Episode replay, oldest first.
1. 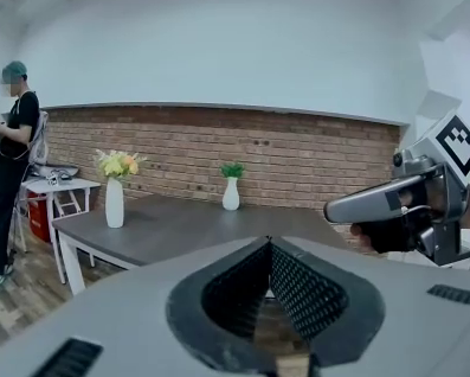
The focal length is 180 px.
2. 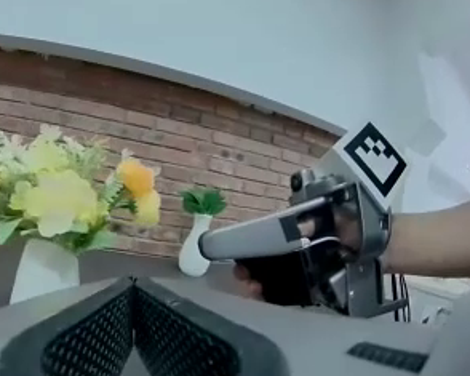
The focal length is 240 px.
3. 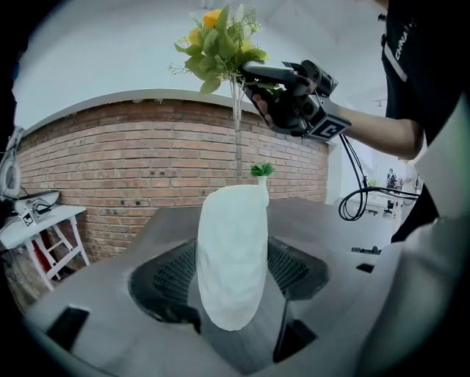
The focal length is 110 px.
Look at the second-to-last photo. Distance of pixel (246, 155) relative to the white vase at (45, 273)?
98.9cm or so.

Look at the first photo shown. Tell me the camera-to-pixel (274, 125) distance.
Roughly 120.4cm from the viewpoint.

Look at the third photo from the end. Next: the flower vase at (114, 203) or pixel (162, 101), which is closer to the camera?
Pretty sure it's the flower vase at (114, 203).

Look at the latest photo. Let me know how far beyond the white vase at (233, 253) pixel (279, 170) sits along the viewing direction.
Close to 86.9cm.

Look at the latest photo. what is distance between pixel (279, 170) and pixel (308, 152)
The distance is about 50.6cm.

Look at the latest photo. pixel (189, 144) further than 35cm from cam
Yes.

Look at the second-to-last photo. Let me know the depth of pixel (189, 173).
Roughly 96.2cm from the viewpoint.

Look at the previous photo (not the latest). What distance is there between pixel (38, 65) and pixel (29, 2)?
Looks like 24.2cm.

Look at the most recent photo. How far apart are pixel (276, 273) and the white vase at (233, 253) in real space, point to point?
It comes to 4.2cm.

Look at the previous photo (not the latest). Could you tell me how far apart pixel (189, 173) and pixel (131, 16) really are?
Around 64.0cm.

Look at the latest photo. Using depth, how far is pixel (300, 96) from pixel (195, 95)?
66.0cm

